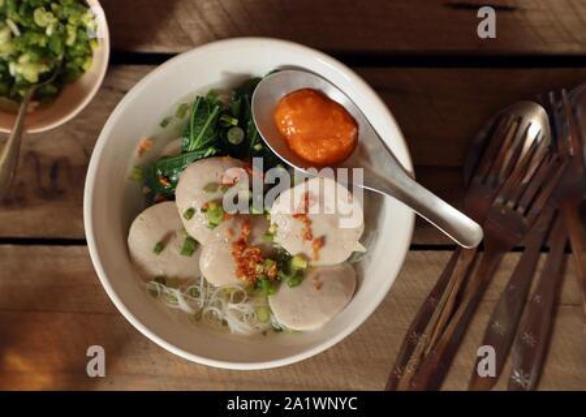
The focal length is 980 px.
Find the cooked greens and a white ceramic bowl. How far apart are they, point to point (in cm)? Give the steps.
Cooked greens: pixel (211, 136), depth ≈ 53.6 cm
White ceramic bowl: pixel (128, 202), depth ≈ 54.6 cm
Offset in the image plane ≈ 5.9 cm
Depth offset = 54.6 − 53.6 = 1.0 cm
Straight-line distance = √(offset in the image plane² + depth offset²) = √(5.9² + 1.0²) = 6.0 cm
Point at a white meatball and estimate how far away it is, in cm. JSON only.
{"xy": [322, 218], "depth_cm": 53.1}
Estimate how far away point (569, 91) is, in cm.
55.8
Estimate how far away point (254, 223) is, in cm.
53.1
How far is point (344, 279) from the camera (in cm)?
53.0
